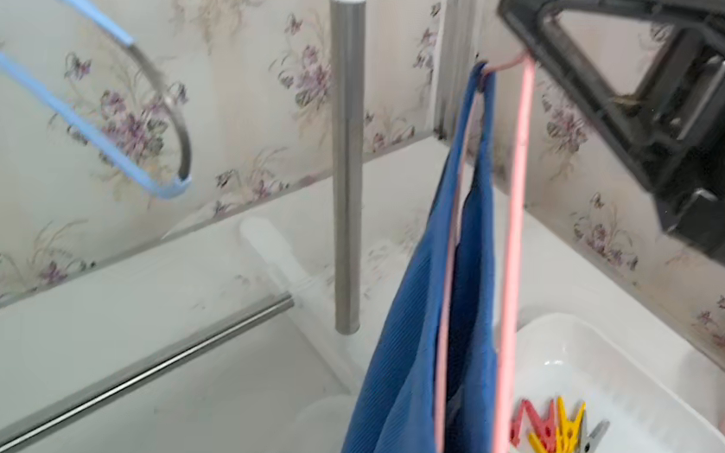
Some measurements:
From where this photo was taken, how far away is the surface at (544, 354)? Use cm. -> 59.4 cm.
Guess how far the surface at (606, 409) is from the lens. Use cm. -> 56.3 cm.
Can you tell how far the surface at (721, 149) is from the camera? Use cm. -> 15.8 cm.
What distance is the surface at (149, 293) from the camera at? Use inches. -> 27.5 in.
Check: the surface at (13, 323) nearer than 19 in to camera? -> Nope.
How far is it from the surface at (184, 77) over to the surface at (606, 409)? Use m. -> 0.558 m.
